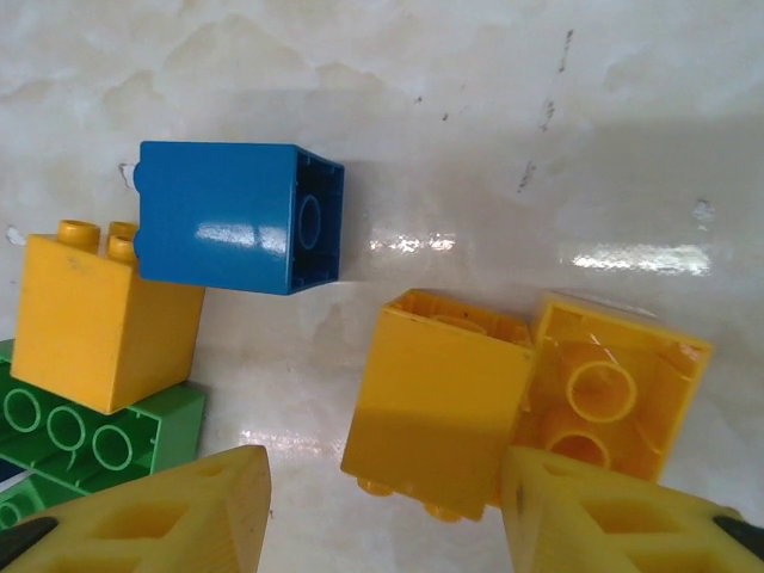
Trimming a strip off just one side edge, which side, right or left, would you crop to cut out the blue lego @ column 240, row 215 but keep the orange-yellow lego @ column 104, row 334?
right
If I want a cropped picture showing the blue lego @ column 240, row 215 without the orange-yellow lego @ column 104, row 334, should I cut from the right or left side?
left
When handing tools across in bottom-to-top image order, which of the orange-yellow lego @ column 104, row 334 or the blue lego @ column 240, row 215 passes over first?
the orange-yellow lego
